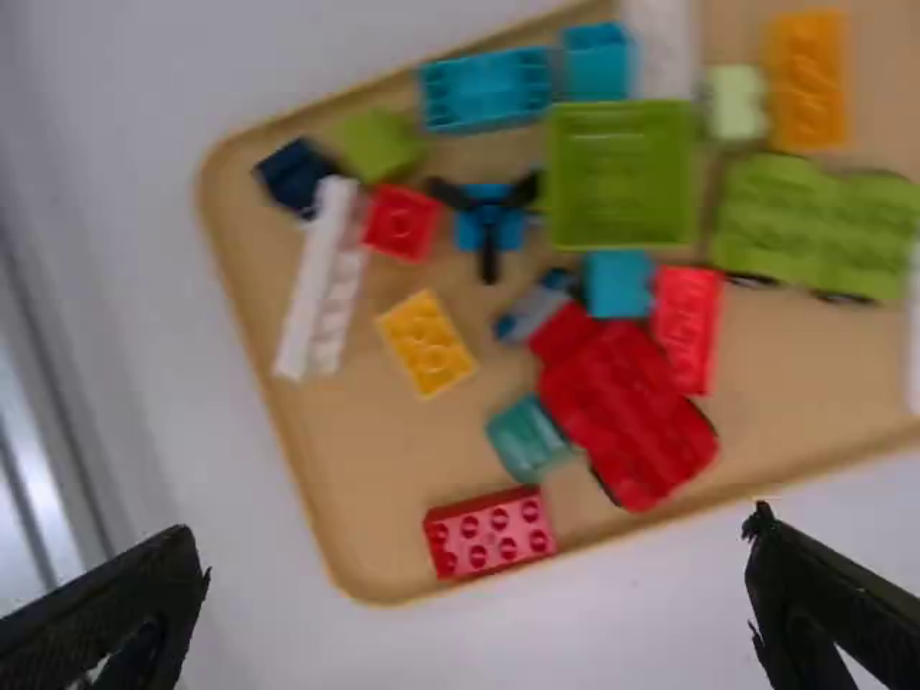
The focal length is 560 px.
The real-world width of the yellow block near (426, 341) is close to 3.3cm.
Looking through the camera, the green bin is about 26.5cm away.
The estimated depth of the red brick from the camera is 28.7cm.
The vector from the green bin near (620, 171) to the yellow block near (426, 341) has a length of 12.3cm.
